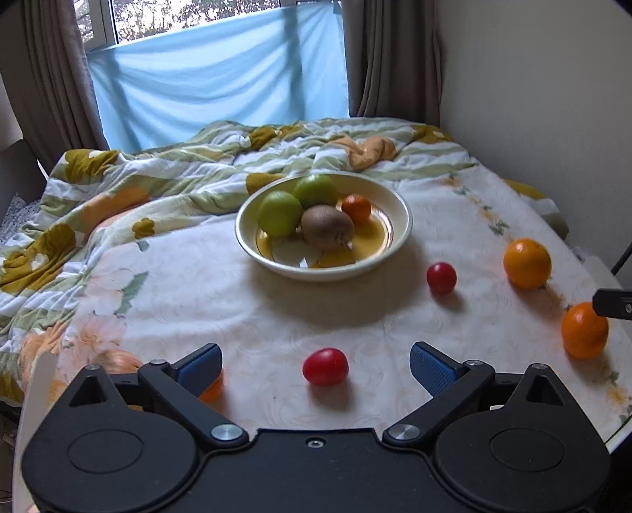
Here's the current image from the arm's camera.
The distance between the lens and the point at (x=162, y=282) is 31.3 centimetres.
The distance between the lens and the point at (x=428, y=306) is 26.5 centimetres.
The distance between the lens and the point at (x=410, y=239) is 33.9 centimetres.
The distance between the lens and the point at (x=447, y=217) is 36.9 centimetres.
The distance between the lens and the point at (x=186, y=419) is 6.1 centimetres.
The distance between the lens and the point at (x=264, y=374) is 22.7 centimetres.
